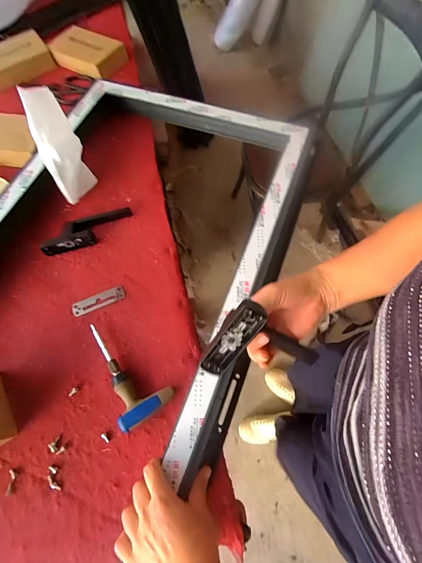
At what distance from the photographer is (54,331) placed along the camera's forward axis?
0.50 metres

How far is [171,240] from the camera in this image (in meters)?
0.57

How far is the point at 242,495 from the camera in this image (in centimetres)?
103.2

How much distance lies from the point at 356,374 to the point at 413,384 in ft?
0.61

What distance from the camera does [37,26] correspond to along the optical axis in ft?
3.39

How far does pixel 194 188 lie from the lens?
6.888 feet

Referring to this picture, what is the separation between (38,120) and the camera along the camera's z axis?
0.52 m

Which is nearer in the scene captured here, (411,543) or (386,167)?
(411,543)

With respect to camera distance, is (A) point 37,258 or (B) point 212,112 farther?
(B) point 212,112

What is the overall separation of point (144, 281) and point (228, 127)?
40.5 cm

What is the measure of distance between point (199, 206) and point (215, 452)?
200.0 cm

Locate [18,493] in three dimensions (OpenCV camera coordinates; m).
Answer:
(-0.283, 0.311, 0.411)

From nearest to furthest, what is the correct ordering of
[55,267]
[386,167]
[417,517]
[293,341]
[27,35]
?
1. [417,517]
2. [293,341]
3. [55,267]
4. [27,35]
5. [386,167]

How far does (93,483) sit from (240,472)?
856mm

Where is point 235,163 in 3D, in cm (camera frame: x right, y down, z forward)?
(18.4, -87.9, 208.4)

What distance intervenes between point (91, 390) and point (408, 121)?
1.47 meters

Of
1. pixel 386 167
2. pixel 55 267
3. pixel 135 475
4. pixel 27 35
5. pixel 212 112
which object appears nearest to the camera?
pixel 135 475

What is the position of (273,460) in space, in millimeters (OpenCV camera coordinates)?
(248, 711, 1111)

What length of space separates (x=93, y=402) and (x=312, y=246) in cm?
130.5

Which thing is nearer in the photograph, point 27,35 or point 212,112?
point 212,112

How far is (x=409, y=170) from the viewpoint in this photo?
1330mm

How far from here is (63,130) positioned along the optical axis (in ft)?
1.84

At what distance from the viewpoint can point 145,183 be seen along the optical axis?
0.63 metres
